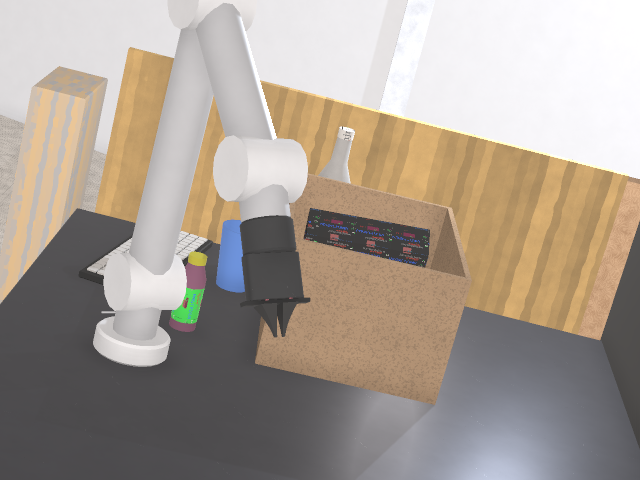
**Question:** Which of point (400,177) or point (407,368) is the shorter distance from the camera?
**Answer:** point (407,368)

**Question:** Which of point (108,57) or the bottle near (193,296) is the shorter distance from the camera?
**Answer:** the bottle near (193,296)

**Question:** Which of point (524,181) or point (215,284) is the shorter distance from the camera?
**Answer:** point (215,284)

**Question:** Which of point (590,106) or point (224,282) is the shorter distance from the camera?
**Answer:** point (224,282)

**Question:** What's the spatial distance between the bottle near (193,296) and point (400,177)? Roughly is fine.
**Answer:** 86 cm

